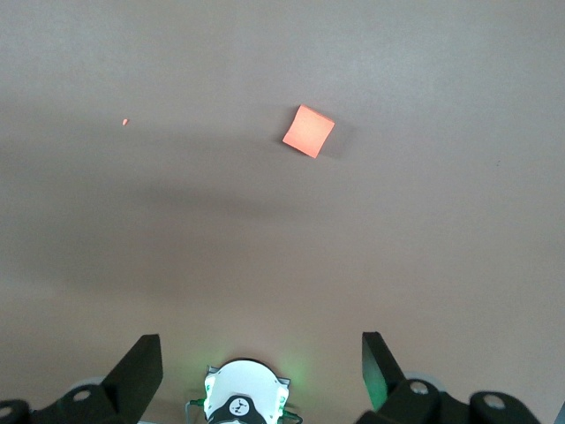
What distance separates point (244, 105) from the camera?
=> 59.1 cm
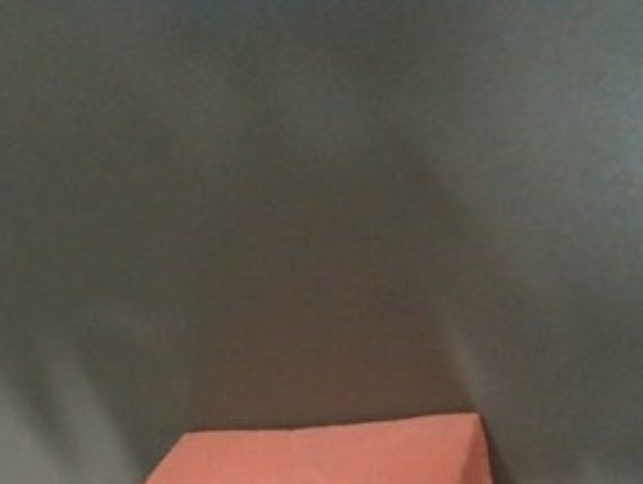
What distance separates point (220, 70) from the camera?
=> 16.3 cm
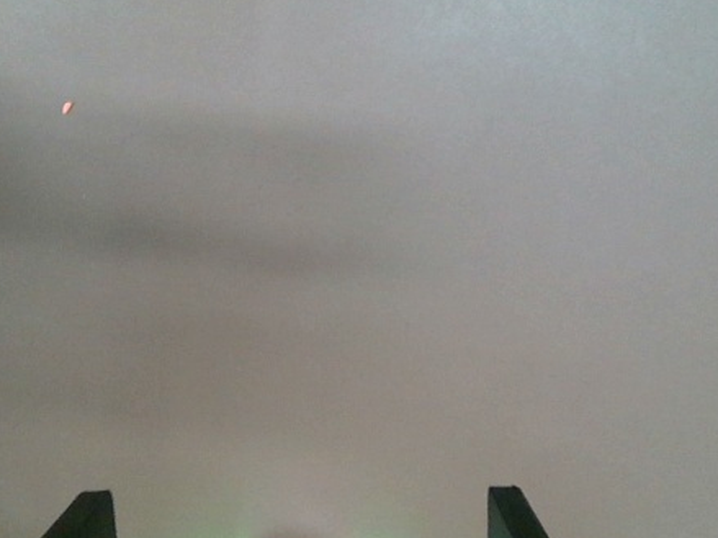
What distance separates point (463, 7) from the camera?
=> 55.7 cm
